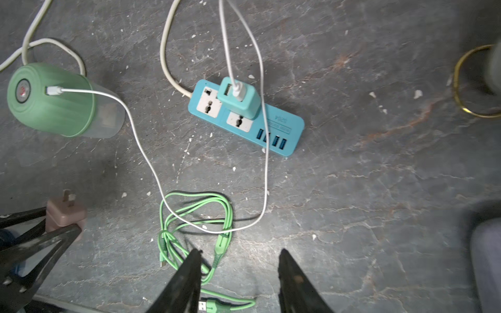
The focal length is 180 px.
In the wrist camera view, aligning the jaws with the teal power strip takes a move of 54 millimetres right and 24 millimetres up.
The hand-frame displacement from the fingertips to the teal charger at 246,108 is 3 millimetres right, 48 millimetres up and 124 millimetres forward.
